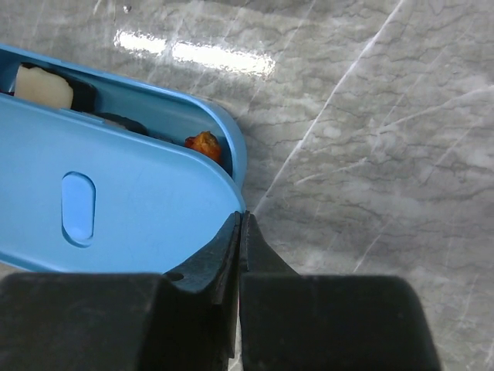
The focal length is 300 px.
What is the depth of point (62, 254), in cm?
17.5
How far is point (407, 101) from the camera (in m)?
0.175
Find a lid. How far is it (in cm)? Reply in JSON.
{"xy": [100, 197], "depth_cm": 15.9}
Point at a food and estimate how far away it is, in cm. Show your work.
Pixel: (204, 143)
Edges: (192, 136), (221, 151)
Apparent size = sqrt((221 - 192)**2 + (151 - 136)**2) = 33 px
Actual size ~ 2.0 cm
Distance from the camera = focal length * actual size / apparent size = 300 * 2.0 / 33 = 18.2 cm
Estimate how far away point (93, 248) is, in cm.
17.0
